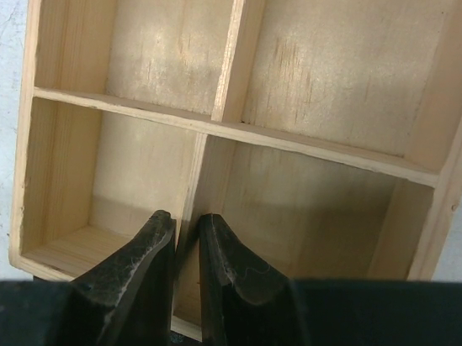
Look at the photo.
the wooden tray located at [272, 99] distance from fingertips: 68 millimeters.
